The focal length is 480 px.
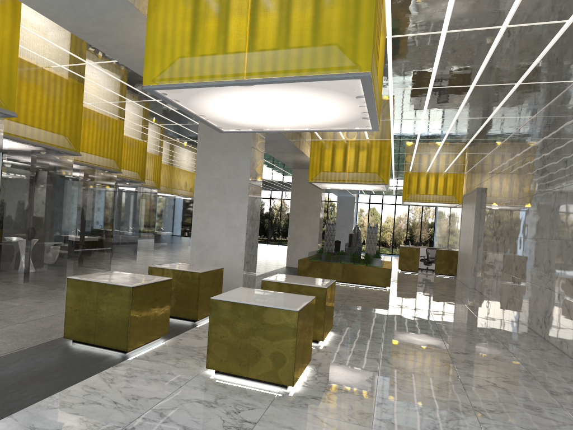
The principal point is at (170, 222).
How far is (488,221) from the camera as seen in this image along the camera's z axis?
1936 cm

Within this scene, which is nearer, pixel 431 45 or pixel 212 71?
pixel 212 71

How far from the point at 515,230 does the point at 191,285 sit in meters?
11.4

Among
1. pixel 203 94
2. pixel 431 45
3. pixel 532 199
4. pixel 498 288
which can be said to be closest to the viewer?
pixel 203 94

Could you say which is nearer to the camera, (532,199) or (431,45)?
(431,45)

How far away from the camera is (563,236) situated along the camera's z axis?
10.7m

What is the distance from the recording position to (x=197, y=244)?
1368cm

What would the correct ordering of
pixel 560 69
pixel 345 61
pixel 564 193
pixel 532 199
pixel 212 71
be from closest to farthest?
pixel 345 61, pixel 212 71, pixel 560 69, pixel 564 193, pixel 532 199

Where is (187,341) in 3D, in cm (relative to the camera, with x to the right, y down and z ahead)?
(30, 222, 893)

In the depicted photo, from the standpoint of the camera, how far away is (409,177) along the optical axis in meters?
28.2

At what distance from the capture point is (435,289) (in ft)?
66.0

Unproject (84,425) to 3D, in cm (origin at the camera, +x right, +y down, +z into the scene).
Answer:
(-93, 219, 515)

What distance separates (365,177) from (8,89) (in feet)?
50.0

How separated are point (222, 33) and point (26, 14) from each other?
4.45m

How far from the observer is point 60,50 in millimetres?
10873

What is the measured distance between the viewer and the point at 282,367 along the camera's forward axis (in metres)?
6.59

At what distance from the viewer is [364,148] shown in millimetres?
19166

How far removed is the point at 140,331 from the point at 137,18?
16.6ft

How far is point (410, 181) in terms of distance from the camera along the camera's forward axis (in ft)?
92.4

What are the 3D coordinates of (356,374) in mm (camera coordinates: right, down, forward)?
(2953, 2424, 7593)

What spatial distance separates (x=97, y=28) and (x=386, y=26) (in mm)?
5063

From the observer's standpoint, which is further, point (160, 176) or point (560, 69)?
point (160, 176)

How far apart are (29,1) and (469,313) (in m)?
14.7
